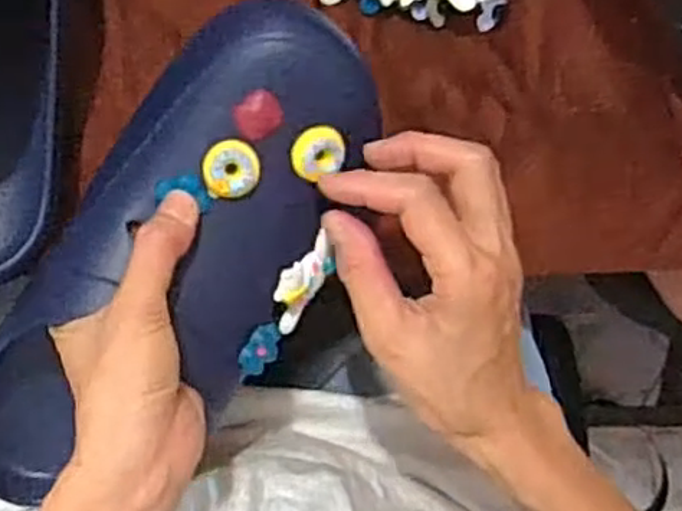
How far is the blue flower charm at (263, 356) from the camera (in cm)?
41.9
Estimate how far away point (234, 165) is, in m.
0.39
